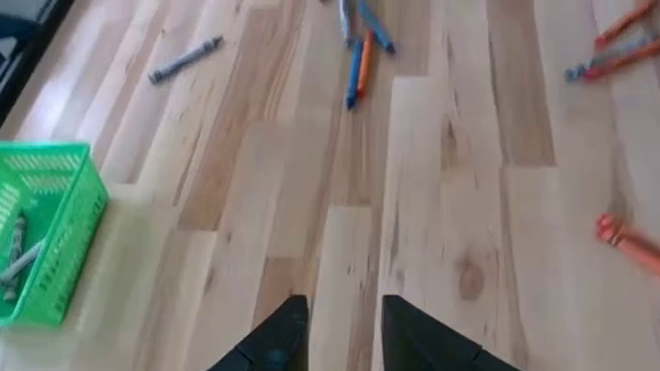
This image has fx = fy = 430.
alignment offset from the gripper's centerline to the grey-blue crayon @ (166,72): Left 162 millimeters, up 69 millimeters.
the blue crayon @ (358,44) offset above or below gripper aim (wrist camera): Up 95 millimeters.
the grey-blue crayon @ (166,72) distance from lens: 452 millimeters.
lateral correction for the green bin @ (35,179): Left.
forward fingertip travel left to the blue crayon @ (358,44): 374 millimeters.
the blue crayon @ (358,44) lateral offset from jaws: Right 37 millimeters.
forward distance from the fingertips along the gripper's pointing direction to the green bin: 286 millimeters.
